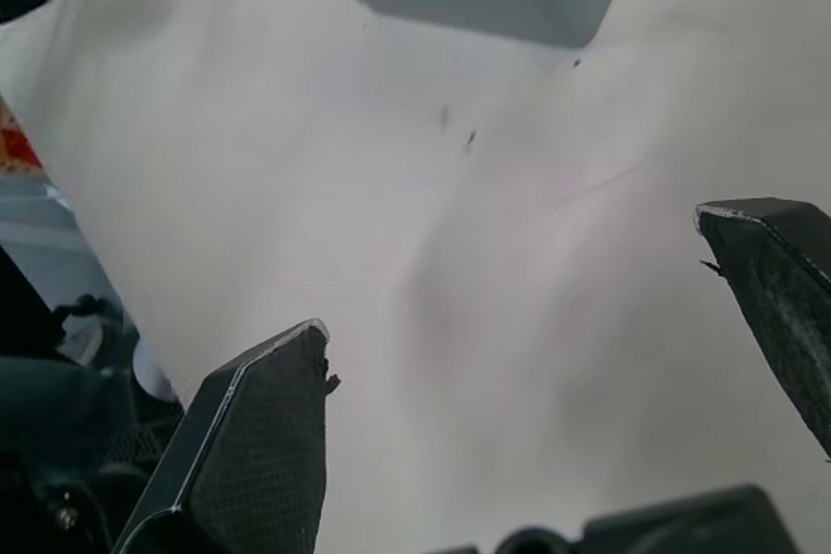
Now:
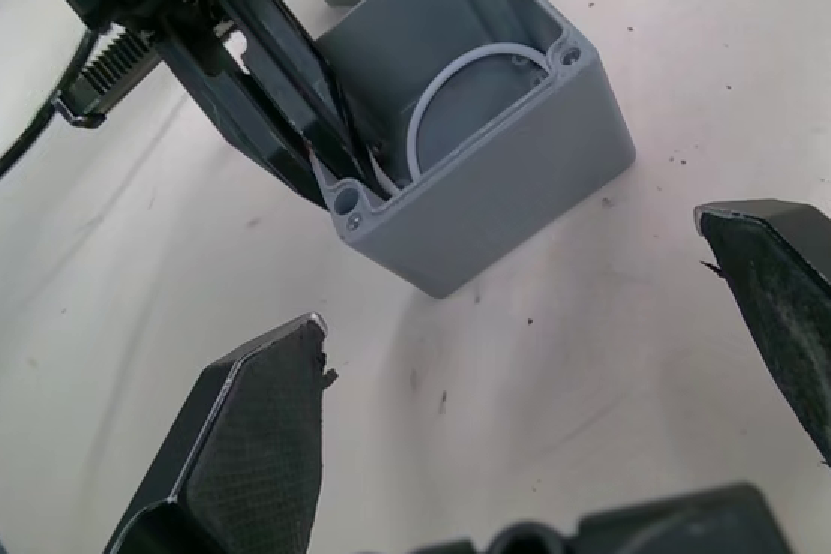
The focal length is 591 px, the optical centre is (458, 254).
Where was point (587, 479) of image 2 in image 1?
[672, 250]
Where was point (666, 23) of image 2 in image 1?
out of view
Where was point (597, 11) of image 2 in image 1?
out of view
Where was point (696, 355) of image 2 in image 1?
out of view
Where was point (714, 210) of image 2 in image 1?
on the gripper
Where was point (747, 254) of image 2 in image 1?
on the gripper
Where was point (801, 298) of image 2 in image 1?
on the gripper
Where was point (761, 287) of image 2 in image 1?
on the gripper
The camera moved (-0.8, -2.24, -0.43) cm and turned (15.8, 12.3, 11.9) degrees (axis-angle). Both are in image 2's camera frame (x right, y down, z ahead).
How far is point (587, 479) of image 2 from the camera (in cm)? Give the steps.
Same point in image 1: (672, 250)
Lens distortion: small
With the camera's turn undone = (672, 250) rotated by (-15.8, -12.3, -11.9) degrees = (552, 381)
Shift in y = 381 - 479 = -98 px
Pixels from centre = 381 - 254 = 127 px
Depth = (focal length × move down - pixels from centre × move ahead) / shift = (591 × (-2.24) - 127 × (-0.43)) / (-98) = (-1323.84 - (-54.61)) / (-98) = -1269.23 / (-98) = 13.0 cm
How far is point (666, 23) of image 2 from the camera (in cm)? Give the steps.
Same point in image 1: out of view, so can't triangulate
Depth by eye ≈ 17.4 cm
